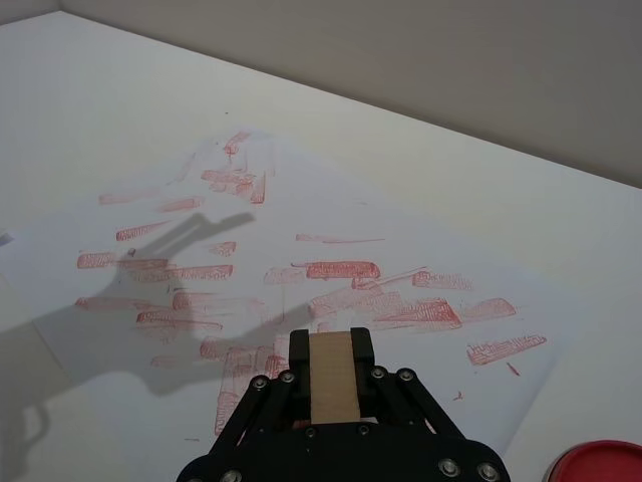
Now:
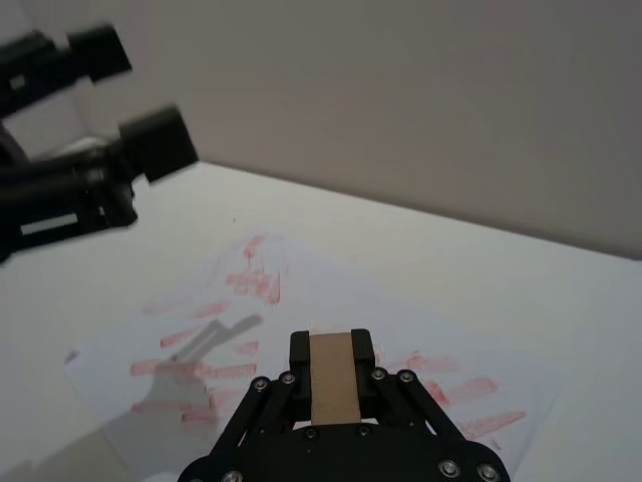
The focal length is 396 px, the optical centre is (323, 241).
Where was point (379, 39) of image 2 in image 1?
out of view
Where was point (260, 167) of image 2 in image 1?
[248, 64]
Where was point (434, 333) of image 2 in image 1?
[444, 249]
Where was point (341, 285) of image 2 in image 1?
[338, 191]
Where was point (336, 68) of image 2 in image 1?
out of view
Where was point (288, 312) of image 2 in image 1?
[273, 214]
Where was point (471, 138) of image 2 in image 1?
[505, 36]
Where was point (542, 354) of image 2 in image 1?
[565, 280]
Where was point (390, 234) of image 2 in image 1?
[396, 144]
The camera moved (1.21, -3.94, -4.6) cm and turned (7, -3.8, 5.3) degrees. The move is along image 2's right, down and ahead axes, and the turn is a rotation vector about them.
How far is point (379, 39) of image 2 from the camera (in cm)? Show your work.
In image 1: out of view, so can't triangulate
Estimated depth ≈ 34.7 cm
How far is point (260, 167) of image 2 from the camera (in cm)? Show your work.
In image 1: (248, 64)
Lens distortion: small
With the camera's turn undone = (248, 64) rotated by (-7, 3.8, -5.3) degrees = (265, 127)
Parallax in y = 127 - 167 = -40 px
Pixels from centre = 127 - 241 = -114 px
Depth = (focal length * move down - pixels from centre * move ahead) / parallax = (396 * (-3.94) - (-114) * (-4.6)) / (-40) = (-1560.24 - 524.4) / (-40) = -2084.64 / (-40) = 52.1 cm
